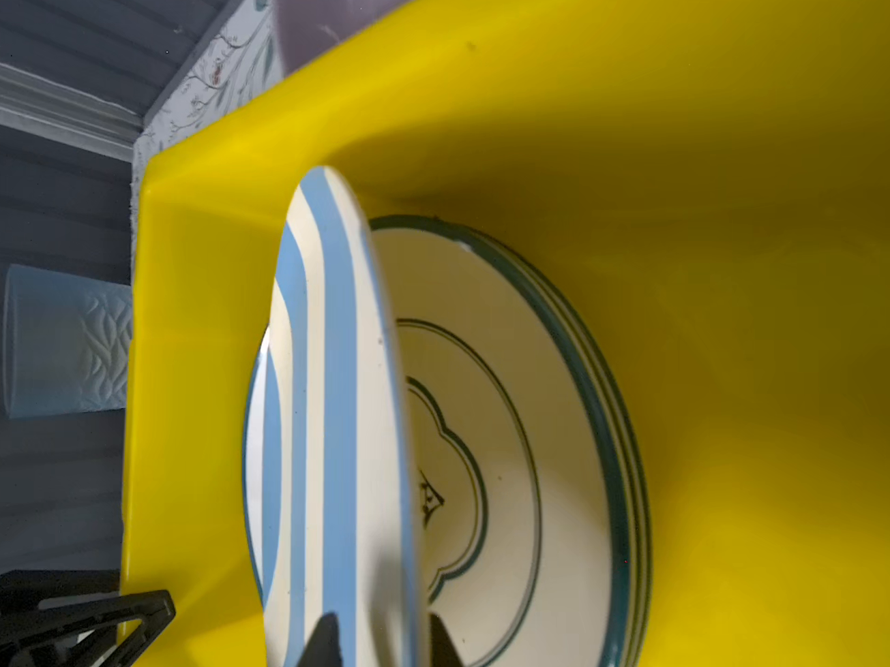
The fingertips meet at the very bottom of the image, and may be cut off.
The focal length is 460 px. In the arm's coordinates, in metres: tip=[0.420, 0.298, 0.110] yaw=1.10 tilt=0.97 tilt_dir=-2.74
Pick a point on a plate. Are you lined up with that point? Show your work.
Plate: pixel (329, 475)
Where the gripper would land if lowered straight down: (541, 569)
Error right in the picture ≈ -0.022 m
Error up in the picture ≈ 0.029 m
Picture right, in the arm's axes = (cos(yaw), sin(yaw)) = (cos(1.10), sin(1.10)) = (0.454, 0.891)
Picture up, in the arm's axes = (-sin(yaw), cos(yaw)) = (-0.891, 0.454)
Move = error right · picture right + error up · picture up = -0.022 · (0.454, 0.891) + 0.029 · (-0.891, 0.454) = (-0.036, -0.006) m
New position = tip + move = (0.420, 0.298) + (-0.036, -0.006) = (0.384, 0.292) m
Distance to move = √((-0.036)² + (-0.006)²) = 0.036 m
Lined up (within 0.02 m)? 0.036 ≥ 0.02, so no
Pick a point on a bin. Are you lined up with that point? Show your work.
Bin: pixel (820, 304)
Where the gripper would land if lowered straight down: (541, 569)
Error right in the picture ≈ 0.065 m
Error up in the picture ≈ 0.067 m
Picture right, in the arm's axes = (cos(yaw), sin(yaw)) = (cos(1.10), sin(1.10)) = (0.454, 0.891)
Picture up, in the arm's axes = (-sin(yaw), cos(yaw)) = (-0.891, 0.454)
Move = error right · picture right + error up · picture up = 0.065 · (0.454, 0.891) + 0.067 · (-0.891, 0.454) = (-0.030, 0.088) m
New position = tip + move = (0.420, 0.298) + (-0.030, 0.088) = (0.390, 0.386) m
Distance to move = √((-0.030)² + 0.088²) = 0.093 m
Lined up (within 0.02 m)? 0.093 ≥ 0.02, so no
